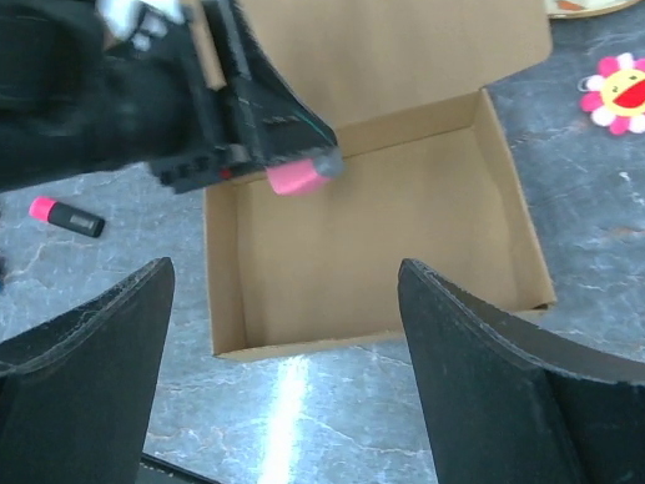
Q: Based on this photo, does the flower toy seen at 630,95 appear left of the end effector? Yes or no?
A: no
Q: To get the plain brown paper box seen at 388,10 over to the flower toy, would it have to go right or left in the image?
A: right
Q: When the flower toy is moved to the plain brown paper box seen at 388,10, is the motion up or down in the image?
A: up
